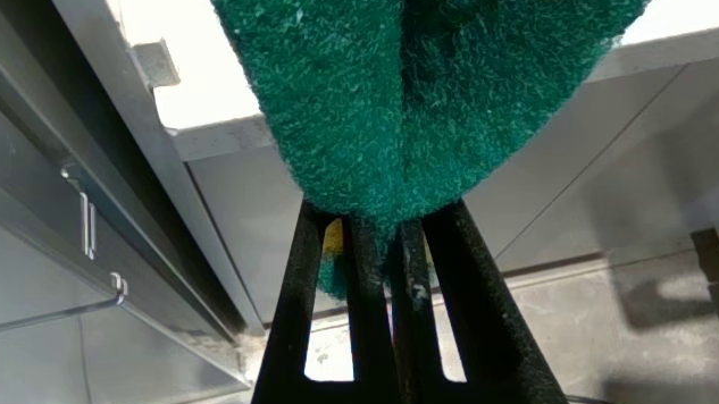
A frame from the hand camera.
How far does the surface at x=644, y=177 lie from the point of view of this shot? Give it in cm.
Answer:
around 79.7 centimeters
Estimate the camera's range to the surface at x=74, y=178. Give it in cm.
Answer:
around 36.2 centimeters
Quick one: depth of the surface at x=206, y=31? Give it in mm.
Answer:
around 376 millimeters
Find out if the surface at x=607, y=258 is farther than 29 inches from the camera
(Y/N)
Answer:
Y
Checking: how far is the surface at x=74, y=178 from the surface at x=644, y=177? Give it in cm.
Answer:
around 62.1 centimeters
